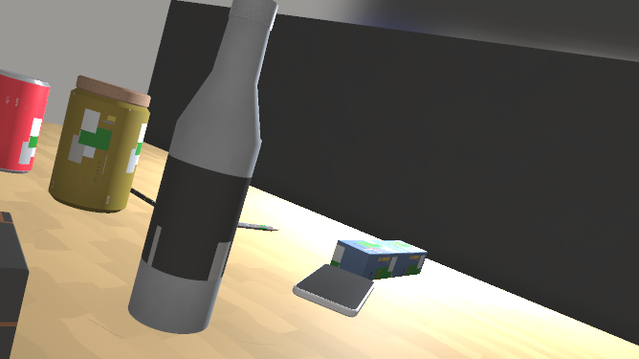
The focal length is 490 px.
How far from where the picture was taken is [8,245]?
7.62 inches

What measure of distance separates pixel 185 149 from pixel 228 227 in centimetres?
6.0

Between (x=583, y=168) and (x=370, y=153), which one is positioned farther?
(x=370, y=153)

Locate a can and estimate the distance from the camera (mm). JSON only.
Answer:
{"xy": [11, 122], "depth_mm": 580}

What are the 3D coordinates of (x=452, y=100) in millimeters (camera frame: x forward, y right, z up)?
(933, 246, 147)

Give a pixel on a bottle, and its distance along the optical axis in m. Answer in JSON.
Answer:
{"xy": [206, 180], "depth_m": 0.310}

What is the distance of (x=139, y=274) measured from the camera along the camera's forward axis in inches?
12.91

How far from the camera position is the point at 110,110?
523 mm

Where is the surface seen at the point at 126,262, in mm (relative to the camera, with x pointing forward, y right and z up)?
(421, -173, -74)

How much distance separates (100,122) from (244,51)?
0.28 meters

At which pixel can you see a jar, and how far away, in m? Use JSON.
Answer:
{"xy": [99, 146], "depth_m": 0.525}

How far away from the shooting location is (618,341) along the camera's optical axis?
0.74 metres

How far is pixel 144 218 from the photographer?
1.912 ft

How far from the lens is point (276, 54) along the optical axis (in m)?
1.16

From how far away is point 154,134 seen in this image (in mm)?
1367

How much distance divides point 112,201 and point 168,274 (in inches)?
10.83

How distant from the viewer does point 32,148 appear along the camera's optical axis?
0.61 metres

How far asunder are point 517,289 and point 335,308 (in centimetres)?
49.7
